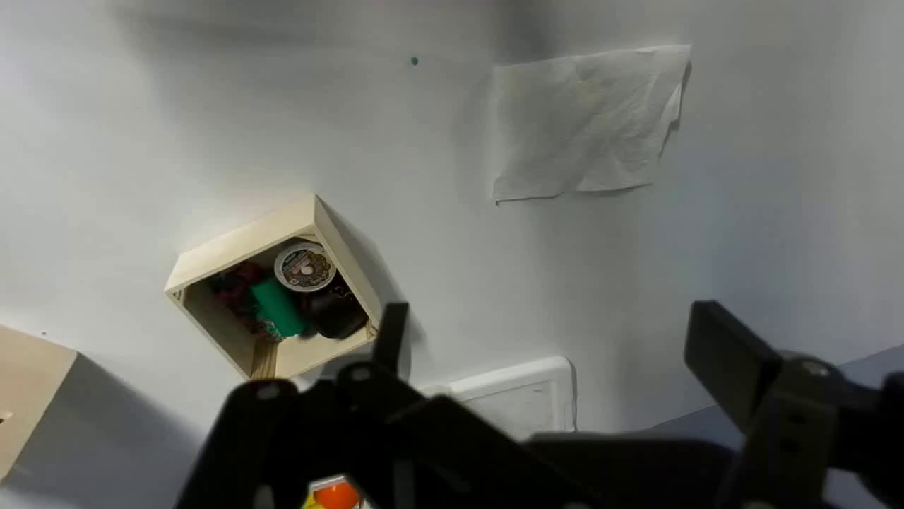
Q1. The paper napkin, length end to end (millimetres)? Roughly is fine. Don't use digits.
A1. One hundred eighty-nine millimetres.

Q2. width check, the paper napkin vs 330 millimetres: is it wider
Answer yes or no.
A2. No.

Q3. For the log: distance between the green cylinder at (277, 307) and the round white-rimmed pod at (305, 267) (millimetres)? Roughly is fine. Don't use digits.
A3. Fifty-eight millimetres.

